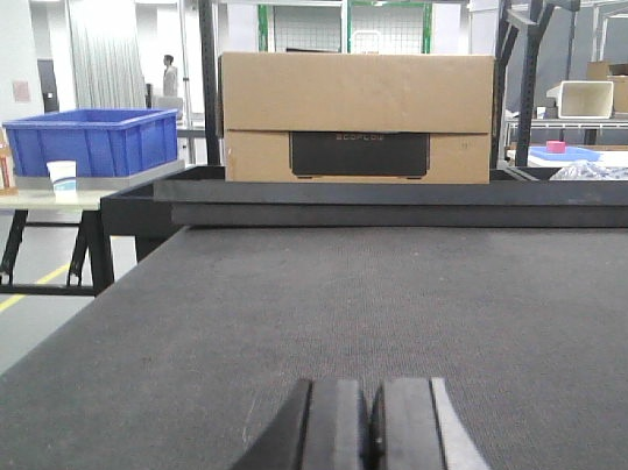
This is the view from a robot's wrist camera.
is the large cardboard box near (307,115) thinner than 0.1 metres across
No
Estimate the physical length of the large cardboard box near (307,115) from the picture. In m, please. Digits only.
0.43
